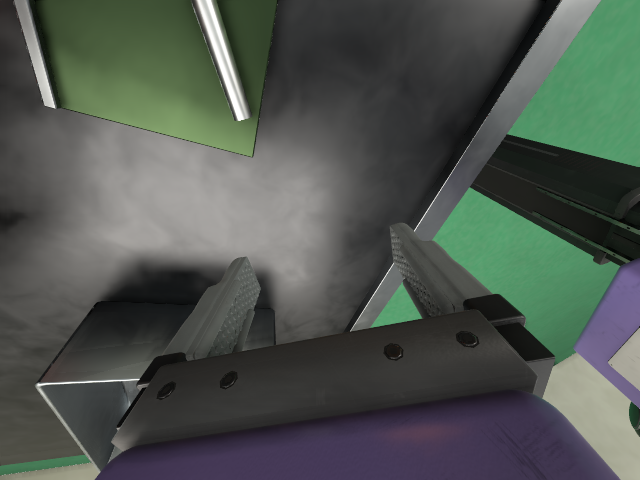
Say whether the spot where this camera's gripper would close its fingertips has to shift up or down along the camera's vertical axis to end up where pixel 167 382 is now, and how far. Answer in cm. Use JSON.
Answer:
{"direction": "down", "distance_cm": 2.7}

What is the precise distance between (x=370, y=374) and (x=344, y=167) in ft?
0.996

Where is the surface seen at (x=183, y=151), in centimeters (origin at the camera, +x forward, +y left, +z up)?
(27.3, 16.5, 10.7)

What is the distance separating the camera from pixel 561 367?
4.083 m

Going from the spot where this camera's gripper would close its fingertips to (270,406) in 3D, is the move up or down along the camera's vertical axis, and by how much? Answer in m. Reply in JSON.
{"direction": "down", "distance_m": 0.025}

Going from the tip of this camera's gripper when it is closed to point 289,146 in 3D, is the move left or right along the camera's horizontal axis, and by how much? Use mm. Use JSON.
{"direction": "left", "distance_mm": 40}

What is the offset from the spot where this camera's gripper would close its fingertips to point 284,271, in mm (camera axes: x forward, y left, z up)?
(266, 67, -46)

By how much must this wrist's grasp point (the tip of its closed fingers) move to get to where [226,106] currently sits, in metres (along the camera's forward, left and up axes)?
(0.084, 0.099, 0.153)

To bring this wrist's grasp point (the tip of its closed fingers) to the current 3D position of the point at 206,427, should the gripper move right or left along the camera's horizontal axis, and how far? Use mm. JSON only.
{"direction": "left", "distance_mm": 26}

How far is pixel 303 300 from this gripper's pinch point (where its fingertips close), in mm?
346

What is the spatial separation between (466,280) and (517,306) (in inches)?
129.20

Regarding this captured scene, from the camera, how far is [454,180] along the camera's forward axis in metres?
0.348

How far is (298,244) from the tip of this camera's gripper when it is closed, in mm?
238

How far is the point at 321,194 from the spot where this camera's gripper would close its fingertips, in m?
0.205

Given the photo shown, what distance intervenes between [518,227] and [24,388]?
2.500 meters

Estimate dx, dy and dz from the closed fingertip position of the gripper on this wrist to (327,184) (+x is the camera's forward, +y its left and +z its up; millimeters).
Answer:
(180, -10, 95)

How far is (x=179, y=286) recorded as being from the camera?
393 mm

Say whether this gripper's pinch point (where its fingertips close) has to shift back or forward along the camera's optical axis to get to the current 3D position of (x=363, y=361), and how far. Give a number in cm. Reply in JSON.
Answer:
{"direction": "back", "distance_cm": 9.8}

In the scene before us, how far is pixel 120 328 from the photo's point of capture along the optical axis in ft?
1.151

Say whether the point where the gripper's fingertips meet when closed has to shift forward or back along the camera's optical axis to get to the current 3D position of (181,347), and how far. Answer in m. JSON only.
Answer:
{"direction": "back", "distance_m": 0.066}
